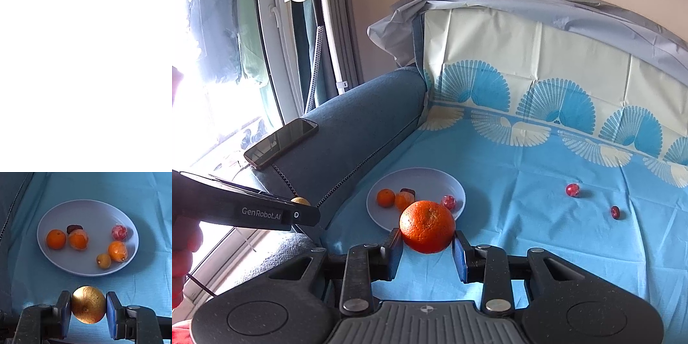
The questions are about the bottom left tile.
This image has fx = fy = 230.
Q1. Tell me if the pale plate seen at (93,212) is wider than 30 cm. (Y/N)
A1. N.

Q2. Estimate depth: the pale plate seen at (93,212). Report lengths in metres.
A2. About 0.497 m.

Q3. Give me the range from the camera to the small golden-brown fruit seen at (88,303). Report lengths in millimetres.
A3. About 133 mm.

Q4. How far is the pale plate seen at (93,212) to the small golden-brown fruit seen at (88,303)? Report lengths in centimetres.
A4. About 37.8 cm.

